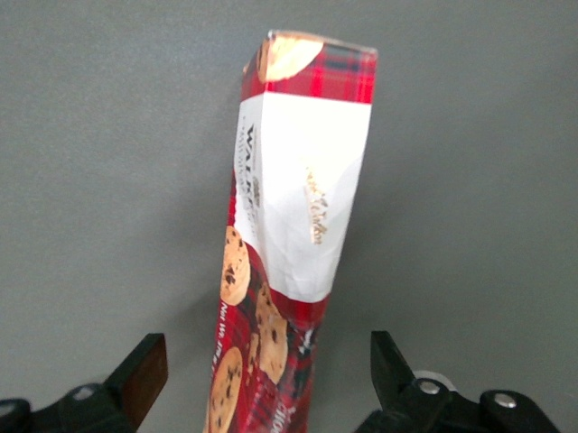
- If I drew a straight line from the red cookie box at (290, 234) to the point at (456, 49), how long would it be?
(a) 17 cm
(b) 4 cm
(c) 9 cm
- a
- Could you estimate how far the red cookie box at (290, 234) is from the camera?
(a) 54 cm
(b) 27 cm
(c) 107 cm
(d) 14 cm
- d
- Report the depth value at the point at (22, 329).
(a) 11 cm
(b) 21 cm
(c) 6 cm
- b
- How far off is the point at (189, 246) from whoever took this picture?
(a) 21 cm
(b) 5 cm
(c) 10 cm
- a
